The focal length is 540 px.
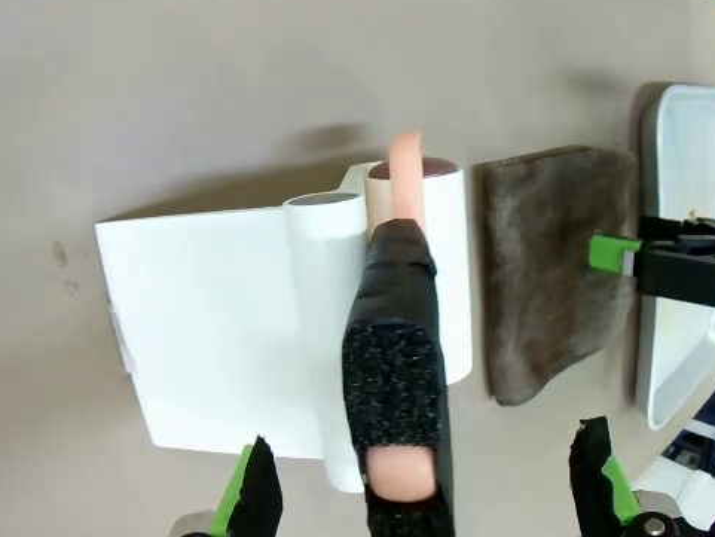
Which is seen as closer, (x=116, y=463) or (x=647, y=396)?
(x=116, y=463)

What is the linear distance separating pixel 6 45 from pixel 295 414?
0.184 metres

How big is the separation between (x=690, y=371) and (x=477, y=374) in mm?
419

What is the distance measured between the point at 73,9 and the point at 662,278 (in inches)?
13.42

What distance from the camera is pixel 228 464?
0.832 ft

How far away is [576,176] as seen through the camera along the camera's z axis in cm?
35.9

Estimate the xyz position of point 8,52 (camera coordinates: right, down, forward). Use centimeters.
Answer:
(-13.5, -8.3, 16.6)

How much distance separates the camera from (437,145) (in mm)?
297

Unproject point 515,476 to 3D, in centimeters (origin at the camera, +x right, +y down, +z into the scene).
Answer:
(12.7, 17.0, 40.5)

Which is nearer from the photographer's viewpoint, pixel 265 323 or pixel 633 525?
pixel 633 525

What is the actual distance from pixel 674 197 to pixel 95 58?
20.90 inches

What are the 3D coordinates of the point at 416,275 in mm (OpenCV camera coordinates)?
(14, 2, 128)

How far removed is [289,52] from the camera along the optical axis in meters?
0.236

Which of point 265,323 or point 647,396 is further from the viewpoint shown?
point 647,396

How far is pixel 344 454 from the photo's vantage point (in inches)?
7.30

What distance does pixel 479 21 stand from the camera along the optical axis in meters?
0.299

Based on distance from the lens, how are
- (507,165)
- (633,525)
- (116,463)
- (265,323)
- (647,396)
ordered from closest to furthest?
(633,525)
(265,323)
(116,463)
(507,165)
(647,396)

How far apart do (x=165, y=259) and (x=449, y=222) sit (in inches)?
4.73

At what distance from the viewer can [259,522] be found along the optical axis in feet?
0.370

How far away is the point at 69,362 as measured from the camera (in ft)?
0.662

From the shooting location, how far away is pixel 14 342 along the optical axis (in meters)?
0.187

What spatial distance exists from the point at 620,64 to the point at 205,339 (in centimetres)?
39.9

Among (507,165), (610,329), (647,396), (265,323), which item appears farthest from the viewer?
(647,396)
